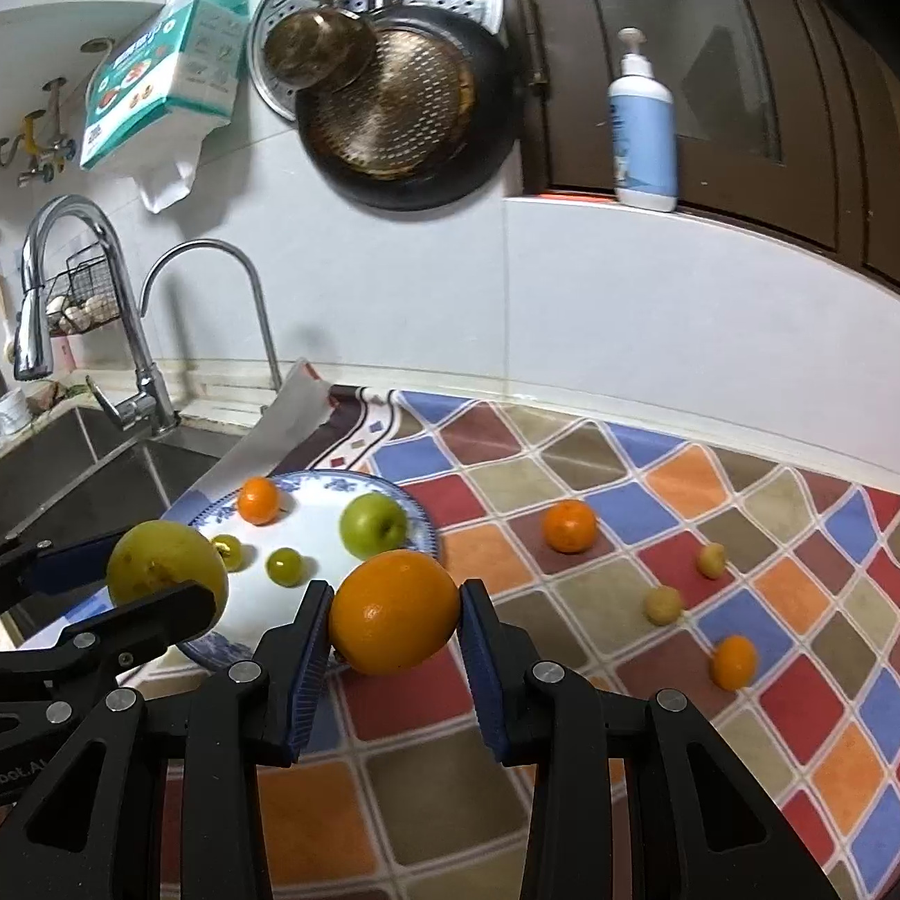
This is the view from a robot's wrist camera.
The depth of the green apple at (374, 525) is 290 mm.
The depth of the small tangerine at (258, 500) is 341 mm.
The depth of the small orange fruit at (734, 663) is 175 mm.
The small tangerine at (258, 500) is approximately 40 mm in width.
